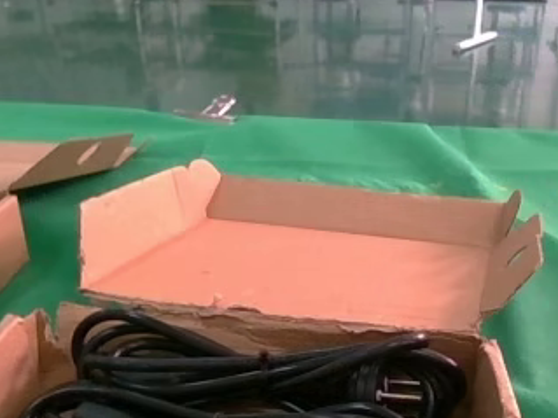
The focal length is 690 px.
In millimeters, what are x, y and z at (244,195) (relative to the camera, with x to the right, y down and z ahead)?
(-27, -10, 560)

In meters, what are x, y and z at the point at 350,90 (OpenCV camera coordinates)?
(0.339, -0.548, 3.256)

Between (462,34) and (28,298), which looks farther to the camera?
(462,34)

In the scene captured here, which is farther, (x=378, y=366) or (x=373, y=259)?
(x=373, y=259)

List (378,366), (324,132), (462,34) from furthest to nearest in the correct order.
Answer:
(462,34)
(324,132)
(378,366)

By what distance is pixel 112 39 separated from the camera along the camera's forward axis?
4.229 metres

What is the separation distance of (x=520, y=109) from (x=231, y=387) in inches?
111.46

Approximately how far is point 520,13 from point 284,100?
1.882 metres

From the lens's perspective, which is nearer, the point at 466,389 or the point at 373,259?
the point at 466,389

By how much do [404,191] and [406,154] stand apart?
3.29 inches

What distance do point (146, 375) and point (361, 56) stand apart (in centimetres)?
346.5

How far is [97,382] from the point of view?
347 mm

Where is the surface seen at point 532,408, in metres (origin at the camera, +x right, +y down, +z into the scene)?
(0.129, 0.101, 0.330)

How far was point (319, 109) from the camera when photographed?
10.060 ft

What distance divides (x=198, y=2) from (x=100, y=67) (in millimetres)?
1341

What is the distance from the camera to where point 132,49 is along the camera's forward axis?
400.8 cm

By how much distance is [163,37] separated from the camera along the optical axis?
164.82 inches

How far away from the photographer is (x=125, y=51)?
3.981 metres

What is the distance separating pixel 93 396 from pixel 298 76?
10.624 feet

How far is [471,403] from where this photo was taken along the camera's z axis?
1.052ft

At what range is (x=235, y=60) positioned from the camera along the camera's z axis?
148.10 inches

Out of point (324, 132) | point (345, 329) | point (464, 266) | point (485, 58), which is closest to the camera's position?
point (345, 329)

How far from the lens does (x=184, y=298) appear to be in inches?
15.51
